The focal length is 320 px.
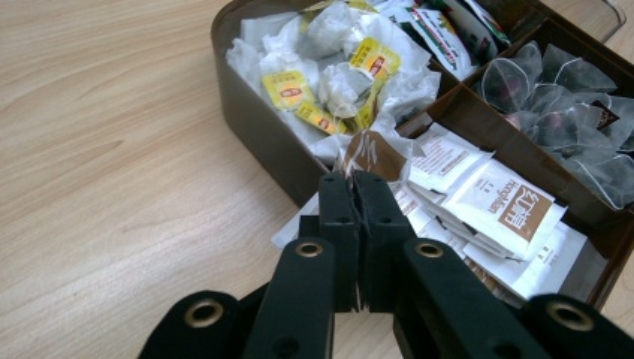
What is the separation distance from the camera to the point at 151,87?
236 mm

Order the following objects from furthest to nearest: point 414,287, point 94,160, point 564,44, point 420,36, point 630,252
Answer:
1. point 564,44
2. point 420,36
3. point 94,160
4. point 630,252
5. point 414,287

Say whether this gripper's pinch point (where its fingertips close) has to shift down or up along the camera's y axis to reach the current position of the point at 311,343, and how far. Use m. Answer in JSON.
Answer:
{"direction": "down", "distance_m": 0.018}

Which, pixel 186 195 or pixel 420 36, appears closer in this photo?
pixel 186 195

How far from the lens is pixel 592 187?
20.3 cm

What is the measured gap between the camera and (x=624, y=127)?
0.23 metres

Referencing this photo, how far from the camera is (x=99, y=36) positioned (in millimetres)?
250

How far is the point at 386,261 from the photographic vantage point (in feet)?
0.26

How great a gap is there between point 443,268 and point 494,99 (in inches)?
8.50

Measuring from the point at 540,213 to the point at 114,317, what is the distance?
24.5cm

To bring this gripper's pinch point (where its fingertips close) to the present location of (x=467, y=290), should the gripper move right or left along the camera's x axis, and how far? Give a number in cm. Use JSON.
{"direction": "right", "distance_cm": 1.7}

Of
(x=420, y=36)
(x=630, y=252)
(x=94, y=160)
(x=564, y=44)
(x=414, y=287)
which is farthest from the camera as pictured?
(x=564, y=44)

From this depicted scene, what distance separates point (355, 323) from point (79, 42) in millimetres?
281

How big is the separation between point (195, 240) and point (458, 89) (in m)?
0.20

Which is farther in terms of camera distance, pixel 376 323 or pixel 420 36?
pixel 420 36

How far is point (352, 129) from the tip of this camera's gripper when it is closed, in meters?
0.10

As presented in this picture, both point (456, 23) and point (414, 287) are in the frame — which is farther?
point (456, 23)

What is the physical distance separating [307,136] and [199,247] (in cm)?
9.0

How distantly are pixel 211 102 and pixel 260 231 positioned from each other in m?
0.11

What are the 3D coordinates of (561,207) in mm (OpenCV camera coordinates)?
(156, 18, 204)

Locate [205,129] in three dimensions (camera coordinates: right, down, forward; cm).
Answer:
(-7.7, -3.5, 22.8)

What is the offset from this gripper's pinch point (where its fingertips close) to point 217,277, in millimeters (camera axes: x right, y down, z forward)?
(-66, 49, 71)

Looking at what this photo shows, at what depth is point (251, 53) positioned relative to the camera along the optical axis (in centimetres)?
21.5

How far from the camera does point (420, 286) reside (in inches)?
2.45

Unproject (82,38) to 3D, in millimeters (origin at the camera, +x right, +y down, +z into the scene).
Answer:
(-178, -108, 246)

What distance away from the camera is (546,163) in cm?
20.4

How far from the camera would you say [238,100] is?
190mm
